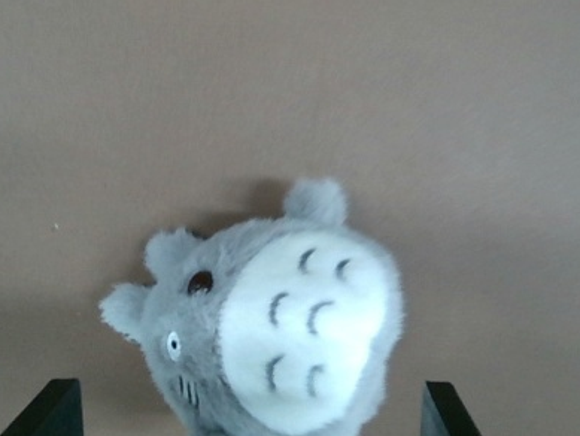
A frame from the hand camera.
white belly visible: yep
